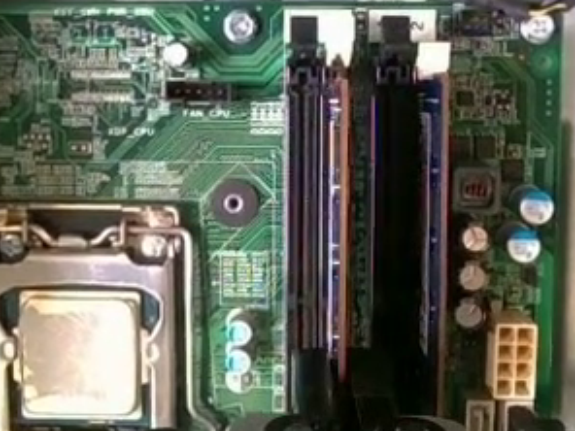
Please report the distance between the lens and pixel column 265, row 232. A rough figure will do. Use a full sentence.
=> The z-distance from the camera to pixel column 265, row 232 is 8 in.
Please report the distance between the lens and the green board located at column 123, row 117. A rough figure will do. Use a full sentence.
=> The z-distance from the camera to the green board located at column 123, row 117 is 7 in.
Please report the distance between the lens and the ram located at column 313, row 232. A rough figure will do. Use a full sentence.
=> The z-distance from the camera to the ram located at column 313, row 232 is 7 in.
Please report the distance between the lens and the metal-lidded CPU located at column 80, row 358. A rough figure will do. Use a full sentence.
=> The z-distance from the camera to the metal-lidded CPU located at column 80, row 358 is 8 in.
